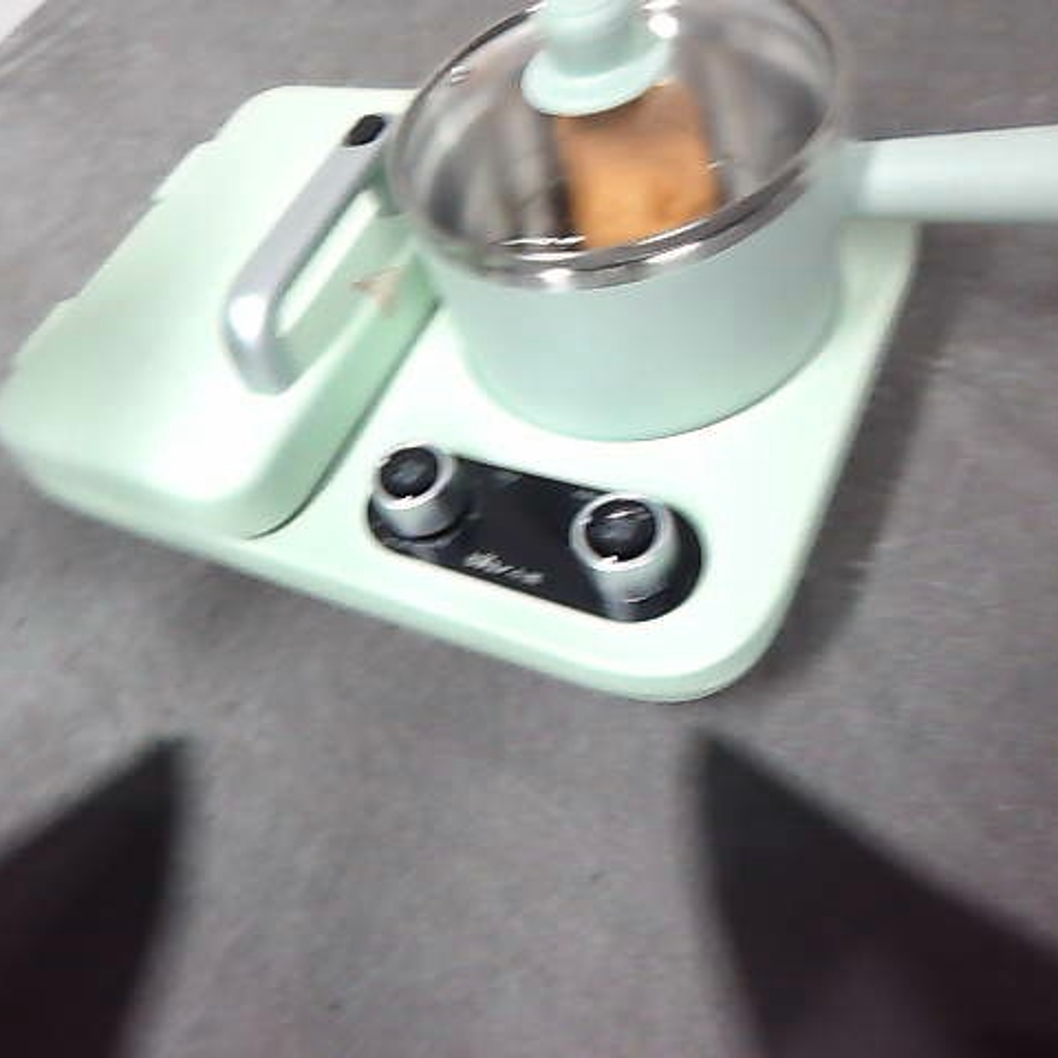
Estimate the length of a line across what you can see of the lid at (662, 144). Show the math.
Physical size ≈ 15.2 cm
Edges: (393, 144), (823, 144)
Size in pixels = 823 - 393 = 430 px
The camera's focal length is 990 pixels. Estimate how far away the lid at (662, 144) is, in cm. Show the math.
Depth = focal length × physical size / size in pixels = 990 × 15.2 / 430 = 35.0 cm
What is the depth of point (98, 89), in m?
0.807
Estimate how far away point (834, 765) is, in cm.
33.9
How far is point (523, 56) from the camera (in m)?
0.376
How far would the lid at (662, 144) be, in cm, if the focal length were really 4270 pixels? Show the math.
Depth = focal length × physical size / size in pixels = 4270 × 15.2 / 430 = 150.9 cm
